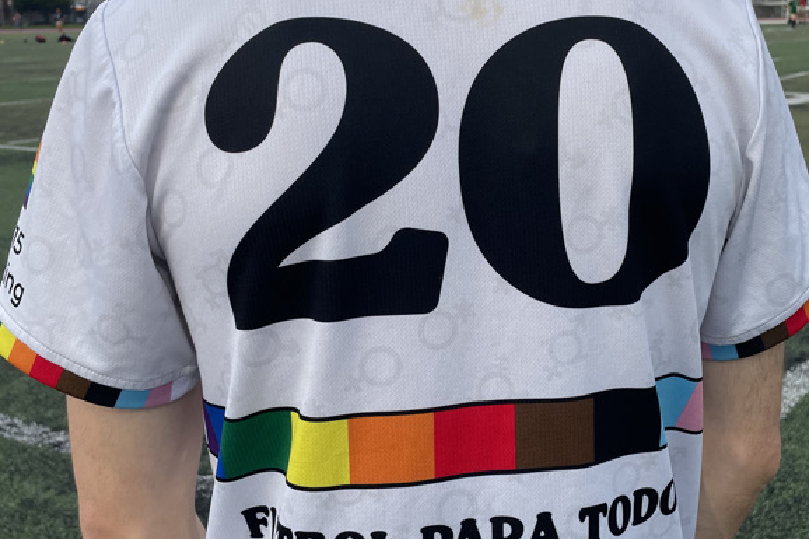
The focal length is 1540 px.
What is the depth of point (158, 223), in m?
1.02
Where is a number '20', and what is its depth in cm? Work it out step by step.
Location: (483, 167)
Endpoints: (221, 150), (707, 150)
Size in the image = 707 - 221 = 486 px
Physical size ~ 31.6 cm
Distance = focal length * physical size / size in the image = 1540 * 31.6 / 486 = 100.1 cm
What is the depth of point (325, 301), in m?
0.99
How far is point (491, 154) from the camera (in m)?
1.00
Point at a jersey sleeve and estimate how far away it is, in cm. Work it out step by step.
Location: (93, 256)
Endpoints: (95, 13), (104, 403)
Size in the image = sqrt((104 - 95)**2 + (403 - 13)**2) = 390 px
Physical size ~ 26.3 cm
Distance = focal length * physical size / size in the image = 1540 * 26.3 / 390 = 103.9 cm
